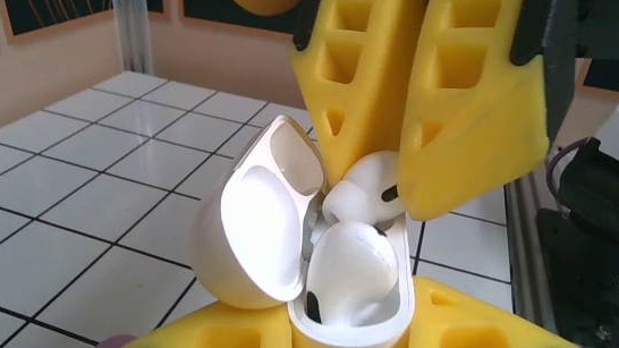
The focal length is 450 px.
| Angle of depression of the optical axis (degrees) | 33 degrees |
